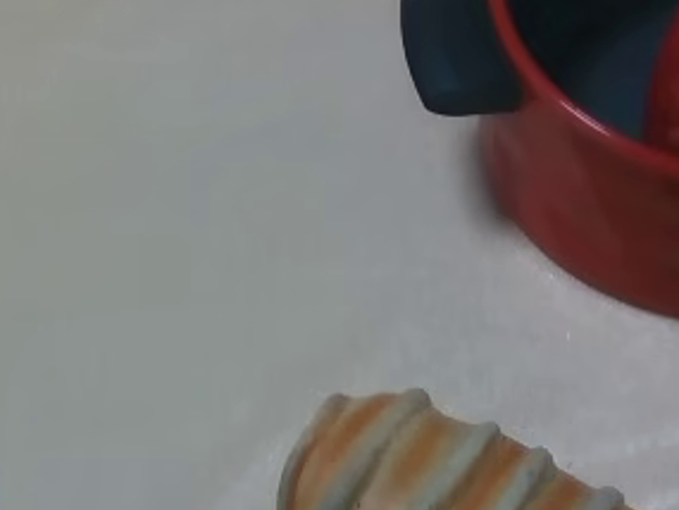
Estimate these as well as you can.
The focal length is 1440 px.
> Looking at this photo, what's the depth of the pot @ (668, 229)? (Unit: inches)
15.9 in
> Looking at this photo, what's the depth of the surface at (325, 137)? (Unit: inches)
18.8 in
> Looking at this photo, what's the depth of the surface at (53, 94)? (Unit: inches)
19.2 in
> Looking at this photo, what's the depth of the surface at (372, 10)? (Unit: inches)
20.1 in
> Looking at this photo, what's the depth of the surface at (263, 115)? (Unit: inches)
19.0 in
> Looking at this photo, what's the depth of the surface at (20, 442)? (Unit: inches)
16.2 in
